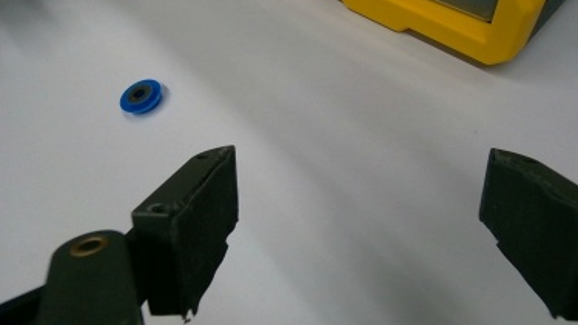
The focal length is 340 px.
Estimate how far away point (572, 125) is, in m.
0.175
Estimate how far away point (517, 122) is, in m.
0.181
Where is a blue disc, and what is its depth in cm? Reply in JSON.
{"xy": [142, 96], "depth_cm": 23.0}
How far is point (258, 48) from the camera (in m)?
0.244
